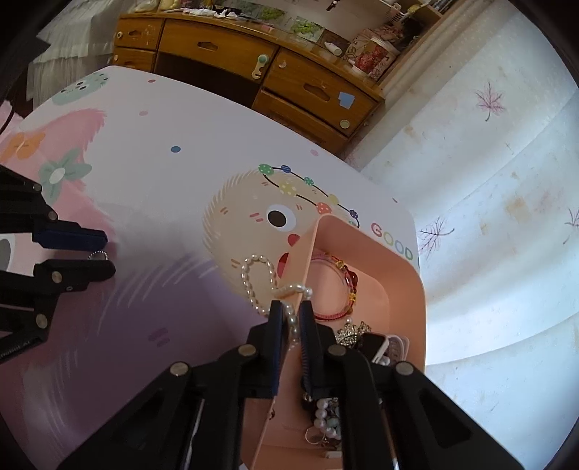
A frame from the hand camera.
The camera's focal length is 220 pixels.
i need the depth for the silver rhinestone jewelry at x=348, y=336 14.6cm
